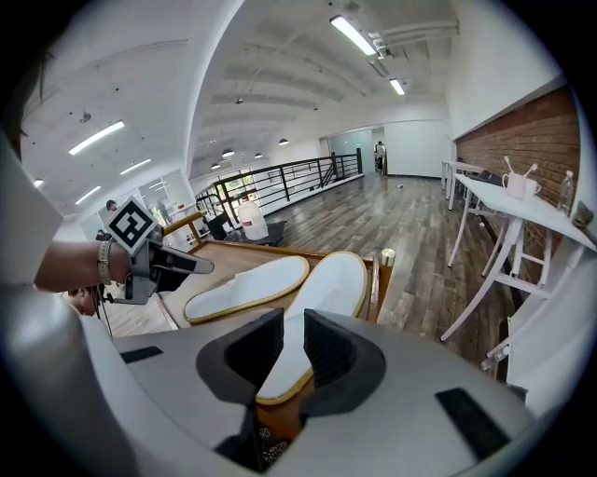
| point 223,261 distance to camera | 0.39 metres |
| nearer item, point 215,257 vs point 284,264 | point 284,264 |
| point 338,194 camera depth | 3.52 metres |
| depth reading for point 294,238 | 1.91 metres |
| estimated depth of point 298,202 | 3.55 metres |
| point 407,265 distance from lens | 1.01 metres |
